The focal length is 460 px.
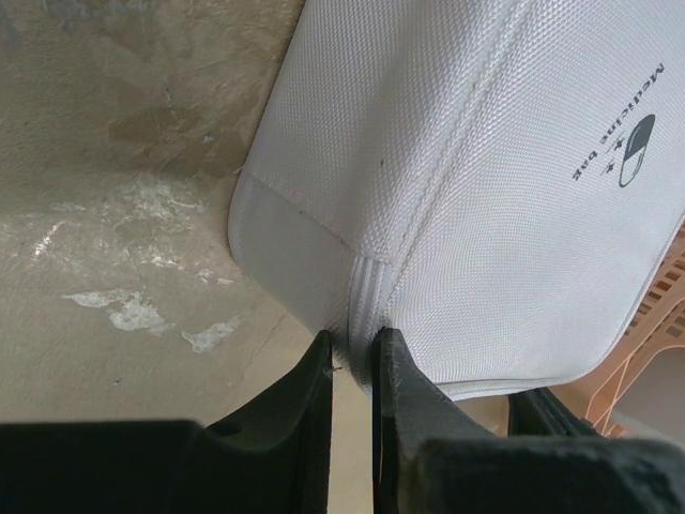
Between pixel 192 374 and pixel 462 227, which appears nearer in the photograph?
pixel 462 227

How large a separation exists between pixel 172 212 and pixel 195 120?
0.035 metres

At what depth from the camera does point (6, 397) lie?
0.569 feet

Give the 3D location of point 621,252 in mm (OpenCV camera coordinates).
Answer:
(135, -2, 209)

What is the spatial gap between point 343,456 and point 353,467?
10.34 inches

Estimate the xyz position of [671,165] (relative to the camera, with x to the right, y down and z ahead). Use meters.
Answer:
(0.154, -0.043, 0.200)

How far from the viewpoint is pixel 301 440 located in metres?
0.065

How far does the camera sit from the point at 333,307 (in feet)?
0.473

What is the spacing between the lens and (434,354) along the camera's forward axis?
161 millimetres

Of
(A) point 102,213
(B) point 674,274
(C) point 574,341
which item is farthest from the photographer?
(B) point 674,274

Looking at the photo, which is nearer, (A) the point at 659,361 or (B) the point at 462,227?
(B) the point at 462,227

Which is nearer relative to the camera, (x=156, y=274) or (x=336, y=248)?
(x=336, y=248)

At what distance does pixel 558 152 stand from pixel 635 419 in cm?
42.1

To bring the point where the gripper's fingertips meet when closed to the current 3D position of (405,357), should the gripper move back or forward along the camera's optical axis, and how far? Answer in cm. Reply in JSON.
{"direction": "back", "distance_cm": 3.0}

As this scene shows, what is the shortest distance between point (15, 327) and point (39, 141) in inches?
2.51

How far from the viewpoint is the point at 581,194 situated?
6.65 inches

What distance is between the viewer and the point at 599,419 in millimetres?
426

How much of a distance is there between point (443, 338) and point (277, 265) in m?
0.065

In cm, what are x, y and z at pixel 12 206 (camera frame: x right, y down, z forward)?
(-9.9, -1.5, 14.9)

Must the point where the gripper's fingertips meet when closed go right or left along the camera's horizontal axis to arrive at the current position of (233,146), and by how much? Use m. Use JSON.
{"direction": "left", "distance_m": 0.048}

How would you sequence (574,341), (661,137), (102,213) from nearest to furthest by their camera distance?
(102,213) → (661,137) → (574,341)

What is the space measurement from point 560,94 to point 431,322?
3.28 inches

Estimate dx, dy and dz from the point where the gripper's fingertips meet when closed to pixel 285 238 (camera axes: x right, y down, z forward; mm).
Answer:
(-27, -33, 17)

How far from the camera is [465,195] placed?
0.440ft

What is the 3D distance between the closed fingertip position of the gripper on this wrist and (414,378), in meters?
0.049

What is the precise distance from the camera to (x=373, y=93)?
135mm

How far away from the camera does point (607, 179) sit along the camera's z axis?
0.574ft
